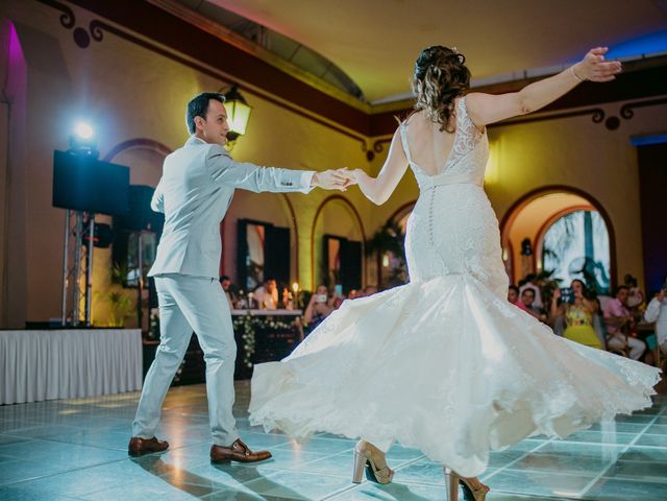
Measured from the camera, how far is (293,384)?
2.44 metres

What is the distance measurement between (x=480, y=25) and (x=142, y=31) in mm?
4944

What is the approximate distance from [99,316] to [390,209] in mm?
7778

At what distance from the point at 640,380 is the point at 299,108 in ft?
37.4

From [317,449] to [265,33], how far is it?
1004 cm

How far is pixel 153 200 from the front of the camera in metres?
4.00

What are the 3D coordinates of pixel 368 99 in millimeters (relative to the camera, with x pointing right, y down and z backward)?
(719, -3101, -14062)

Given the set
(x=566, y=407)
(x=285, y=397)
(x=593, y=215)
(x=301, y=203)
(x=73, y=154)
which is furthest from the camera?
(x=593, y=215)

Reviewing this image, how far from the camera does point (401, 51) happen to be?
11.2m

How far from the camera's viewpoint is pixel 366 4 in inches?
369

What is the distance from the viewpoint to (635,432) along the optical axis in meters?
4.31

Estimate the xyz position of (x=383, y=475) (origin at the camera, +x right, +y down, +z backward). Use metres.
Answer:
(0.21, 0.93, -2.84)

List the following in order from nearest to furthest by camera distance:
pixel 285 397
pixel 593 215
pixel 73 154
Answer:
pixel 285 397 < pixel 73 154 < pixel 593 215

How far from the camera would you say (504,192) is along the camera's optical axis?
1413 centimetres

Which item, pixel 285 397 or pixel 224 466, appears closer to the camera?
pixel 285 397

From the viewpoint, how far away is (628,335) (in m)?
10.5

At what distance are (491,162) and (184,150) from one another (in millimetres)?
11492

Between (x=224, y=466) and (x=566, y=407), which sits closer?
(x=566, y=407)

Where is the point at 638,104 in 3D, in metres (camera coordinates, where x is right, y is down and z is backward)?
(5.75, -2.74, -12.88)

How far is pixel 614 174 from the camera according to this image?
13070 mm

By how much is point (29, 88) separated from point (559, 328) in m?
7.32

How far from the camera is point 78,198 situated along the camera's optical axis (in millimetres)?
7160

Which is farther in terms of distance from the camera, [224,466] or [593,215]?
[593,215]
